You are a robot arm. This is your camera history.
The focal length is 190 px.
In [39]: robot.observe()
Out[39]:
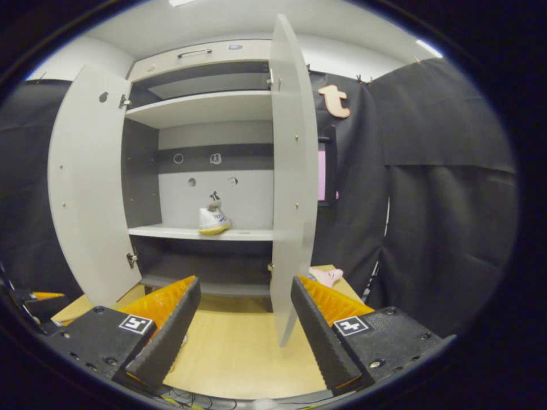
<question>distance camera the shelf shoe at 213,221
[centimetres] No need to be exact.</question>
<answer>Roughly 44 cm</answer>
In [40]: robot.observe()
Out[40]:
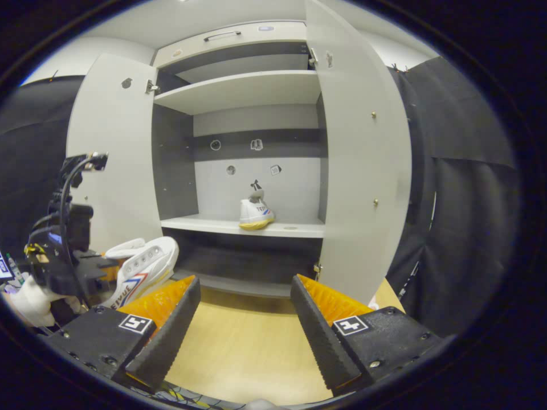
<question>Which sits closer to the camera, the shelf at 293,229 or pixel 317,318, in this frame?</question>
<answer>Pixel 317,318</answer>
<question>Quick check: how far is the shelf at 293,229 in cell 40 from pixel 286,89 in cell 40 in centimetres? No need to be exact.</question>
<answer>Roughly 42 cm</answer>
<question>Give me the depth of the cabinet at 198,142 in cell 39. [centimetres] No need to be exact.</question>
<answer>Roughly 62 cm</answer>
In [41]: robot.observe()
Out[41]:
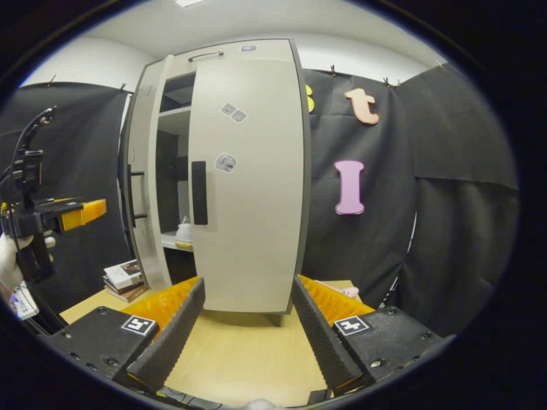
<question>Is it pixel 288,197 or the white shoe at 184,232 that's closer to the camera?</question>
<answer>Pixel 288,197</answer>
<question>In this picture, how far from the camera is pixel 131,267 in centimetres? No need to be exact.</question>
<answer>Roughly 55 cm</answer>
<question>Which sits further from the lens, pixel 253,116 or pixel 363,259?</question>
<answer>Pixel 363,259</answer>
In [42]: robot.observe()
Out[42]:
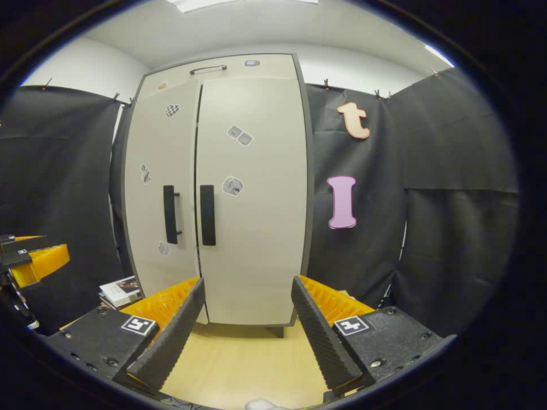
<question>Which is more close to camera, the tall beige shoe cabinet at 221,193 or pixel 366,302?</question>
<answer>The tall beige shoe cabinet at 221,193</answer>
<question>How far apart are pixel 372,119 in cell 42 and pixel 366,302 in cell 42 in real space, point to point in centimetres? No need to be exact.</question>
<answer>Roughly 123 cm</answer>
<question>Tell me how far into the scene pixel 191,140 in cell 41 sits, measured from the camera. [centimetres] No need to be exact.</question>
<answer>Roughly 31 cm</answer>
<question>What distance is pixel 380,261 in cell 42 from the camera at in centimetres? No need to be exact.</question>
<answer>Roughly 87 cm</answer>
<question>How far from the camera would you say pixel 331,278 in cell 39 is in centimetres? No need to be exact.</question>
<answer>Roughly 62 cm</answer>
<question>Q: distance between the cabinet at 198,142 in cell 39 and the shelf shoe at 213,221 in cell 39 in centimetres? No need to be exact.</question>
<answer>Roughly 40 cm</answer>
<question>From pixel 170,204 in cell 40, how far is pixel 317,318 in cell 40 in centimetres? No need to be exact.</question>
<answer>Roughly 55 cm</answer>
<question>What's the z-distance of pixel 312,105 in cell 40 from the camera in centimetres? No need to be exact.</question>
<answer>Roughly 54 cm</answer>
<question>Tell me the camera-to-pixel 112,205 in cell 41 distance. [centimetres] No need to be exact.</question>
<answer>Roughly 80 cm</answer>
